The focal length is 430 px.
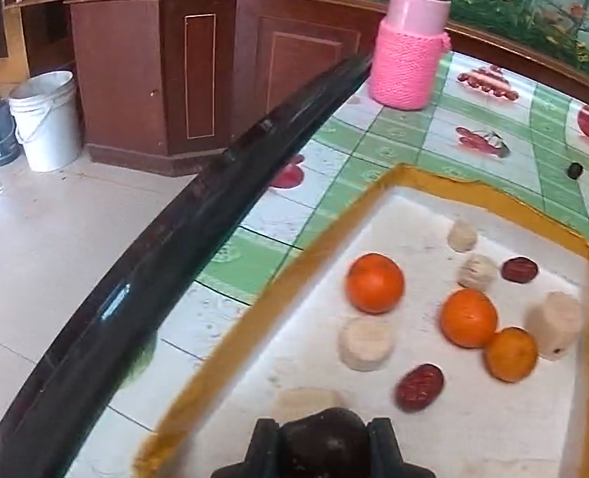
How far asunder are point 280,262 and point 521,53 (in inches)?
46.27

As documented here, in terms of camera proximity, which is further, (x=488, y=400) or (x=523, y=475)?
(x=488, y=400)

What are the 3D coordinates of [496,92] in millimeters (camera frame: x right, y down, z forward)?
(294, -233, 577)

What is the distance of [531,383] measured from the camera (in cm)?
22.5

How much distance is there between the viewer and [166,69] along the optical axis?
136.0 cm

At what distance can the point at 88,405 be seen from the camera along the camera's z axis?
0.188 m

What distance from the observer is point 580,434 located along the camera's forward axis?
0.612 ft

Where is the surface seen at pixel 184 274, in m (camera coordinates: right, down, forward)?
(-0.067, 0.021, 0.258)

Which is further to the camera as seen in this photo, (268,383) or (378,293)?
(378,293)

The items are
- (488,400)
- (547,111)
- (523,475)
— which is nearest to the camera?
(523,475)

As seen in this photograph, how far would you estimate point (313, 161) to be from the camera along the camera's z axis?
0.378 meters

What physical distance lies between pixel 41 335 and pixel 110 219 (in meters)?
0.505

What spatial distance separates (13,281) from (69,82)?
2.746ft

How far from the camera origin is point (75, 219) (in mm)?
1428

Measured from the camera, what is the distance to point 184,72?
139.4 centimetres

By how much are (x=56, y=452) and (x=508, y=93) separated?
0.677m

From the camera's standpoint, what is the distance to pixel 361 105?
19.28 inches

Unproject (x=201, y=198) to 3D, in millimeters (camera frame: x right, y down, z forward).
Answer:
(-69, -32, 321)

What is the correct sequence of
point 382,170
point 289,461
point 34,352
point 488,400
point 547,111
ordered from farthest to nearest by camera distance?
point 34,352, point 547,111, point 382,170, point 488,400, point 289,461

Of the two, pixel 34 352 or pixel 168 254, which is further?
pixel 34 352

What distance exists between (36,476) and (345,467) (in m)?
0.155

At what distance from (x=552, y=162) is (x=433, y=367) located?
393 mm

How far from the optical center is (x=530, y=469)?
182 mm
